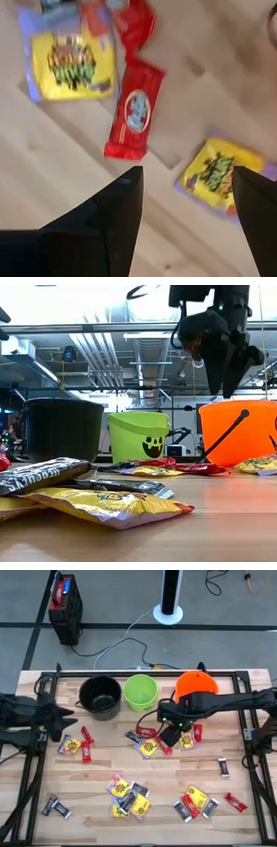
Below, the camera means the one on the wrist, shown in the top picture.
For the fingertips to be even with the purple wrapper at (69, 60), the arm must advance 12.6 centimeters.
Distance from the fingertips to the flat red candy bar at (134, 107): 12.3 centimeters.
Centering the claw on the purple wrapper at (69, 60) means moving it 9.7 centimeters left and 4.2 centimeters up.
